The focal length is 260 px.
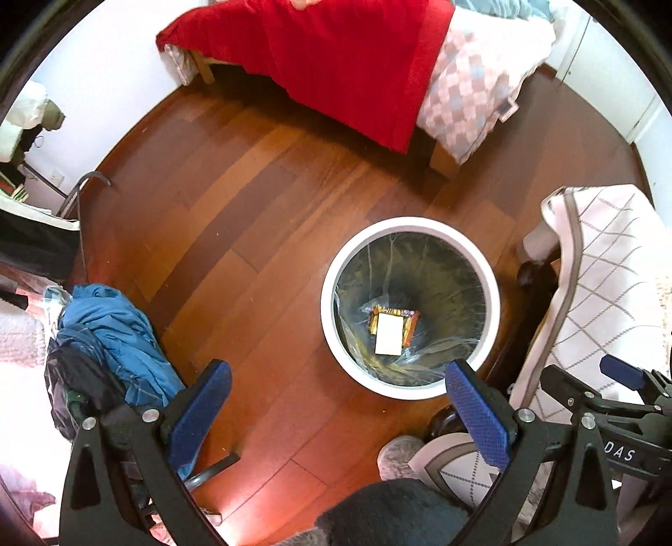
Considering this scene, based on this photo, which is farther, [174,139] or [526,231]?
[174,139]

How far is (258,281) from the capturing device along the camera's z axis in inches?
24.93

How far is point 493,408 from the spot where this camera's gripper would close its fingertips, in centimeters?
8.2

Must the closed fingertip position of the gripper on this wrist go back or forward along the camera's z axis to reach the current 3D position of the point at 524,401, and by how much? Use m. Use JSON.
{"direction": "forward", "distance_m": 0.142}

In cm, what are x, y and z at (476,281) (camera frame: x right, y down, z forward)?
(20.4, -0.3, 34.4)

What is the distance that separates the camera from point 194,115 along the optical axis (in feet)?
2.887

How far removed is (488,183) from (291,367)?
2.580 feet

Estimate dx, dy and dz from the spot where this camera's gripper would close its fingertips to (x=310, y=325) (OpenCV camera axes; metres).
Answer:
(-0.065, 0.062, 0.464)

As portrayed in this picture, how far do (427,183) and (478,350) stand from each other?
545 mm

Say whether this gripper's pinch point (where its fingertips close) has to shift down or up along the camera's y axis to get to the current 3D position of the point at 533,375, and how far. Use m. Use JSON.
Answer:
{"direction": "down", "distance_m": 0.101}

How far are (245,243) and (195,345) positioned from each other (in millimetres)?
308

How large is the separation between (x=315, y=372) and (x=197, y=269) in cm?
43.5

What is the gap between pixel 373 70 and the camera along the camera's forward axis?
445 mm

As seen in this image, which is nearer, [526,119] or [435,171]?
[435,171]

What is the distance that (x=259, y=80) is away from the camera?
91.5 centimetres

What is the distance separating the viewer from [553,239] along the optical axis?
0.467 m

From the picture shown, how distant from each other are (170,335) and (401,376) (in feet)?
2.023

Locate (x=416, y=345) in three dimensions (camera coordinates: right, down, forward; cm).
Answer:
(16.8, 13.5, 52.9)

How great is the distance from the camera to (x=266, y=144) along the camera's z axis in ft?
2.518

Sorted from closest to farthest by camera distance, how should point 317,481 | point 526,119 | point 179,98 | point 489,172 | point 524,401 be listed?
point 524,401
point 317,481
point 489,172
point 526,119
point 179,98

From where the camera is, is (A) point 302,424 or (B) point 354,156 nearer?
(A) point 302,424

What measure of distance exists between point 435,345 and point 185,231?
0.754m

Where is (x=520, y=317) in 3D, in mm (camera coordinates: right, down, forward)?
(435, 80, 502)

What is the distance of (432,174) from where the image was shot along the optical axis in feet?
2.269

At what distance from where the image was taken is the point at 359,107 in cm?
56.9

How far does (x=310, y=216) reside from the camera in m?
0.675

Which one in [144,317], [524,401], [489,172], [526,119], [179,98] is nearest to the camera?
[524,401]
